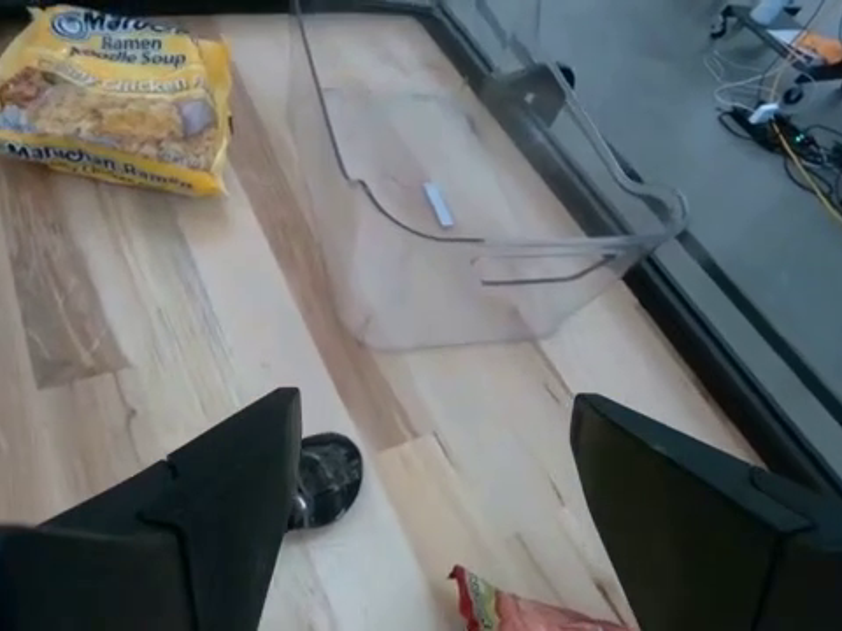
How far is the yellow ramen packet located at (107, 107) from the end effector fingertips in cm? 28.9
